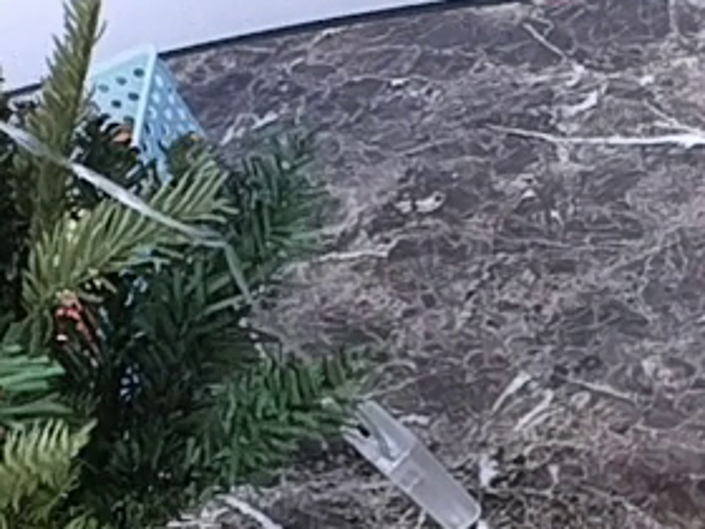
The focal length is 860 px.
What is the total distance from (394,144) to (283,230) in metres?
0.285

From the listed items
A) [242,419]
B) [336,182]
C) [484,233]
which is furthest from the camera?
[336,182]

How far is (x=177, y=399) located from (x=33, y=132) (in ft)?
0.264

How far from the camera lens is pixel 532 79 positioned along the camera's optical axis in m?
0.503

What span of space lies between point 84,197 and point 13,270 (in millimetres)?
24

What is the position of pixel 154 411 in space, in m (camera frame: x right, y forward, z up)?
(-0.054, 0.228, -0.039)

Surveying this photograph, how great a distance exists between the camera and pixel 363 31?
1.961 feet

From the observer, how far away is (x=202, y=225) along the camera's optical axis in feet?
0.670

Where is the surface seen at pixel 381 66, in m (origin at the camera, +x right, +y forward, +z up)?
(0.018, 0.565, 0.132)

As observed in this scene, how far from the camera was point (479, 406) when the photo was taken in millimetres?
395

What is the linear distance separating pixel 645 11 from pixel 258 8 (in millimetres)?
307

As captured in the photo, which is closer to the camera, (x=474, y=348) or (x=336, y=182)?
(x=474, y=348)

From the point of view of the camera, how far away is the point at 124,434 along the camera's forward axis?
22.6cm

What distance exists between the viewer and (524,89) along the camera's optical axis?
0.501 metres

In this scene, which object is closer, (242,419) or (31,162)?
(31,162)

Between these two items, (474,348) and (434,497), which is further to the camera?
(474,348)

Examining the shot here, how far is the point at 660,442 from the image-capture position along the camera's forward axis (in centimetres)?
34.8

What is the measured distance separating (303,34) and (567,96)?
0.225 metres

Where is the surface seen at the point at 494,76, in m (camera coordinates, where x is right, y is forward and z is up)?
(0.086, 0.517, 0.116)

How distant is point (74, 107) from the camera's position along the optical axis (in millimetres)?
196

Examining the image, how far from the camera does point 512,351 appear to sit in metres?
0.405

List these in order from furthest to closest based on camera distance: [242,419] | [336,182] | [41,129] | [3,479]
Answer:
[336,182], [242,419], [41,129], [3,479]

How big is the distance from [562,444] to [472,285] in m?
0.102
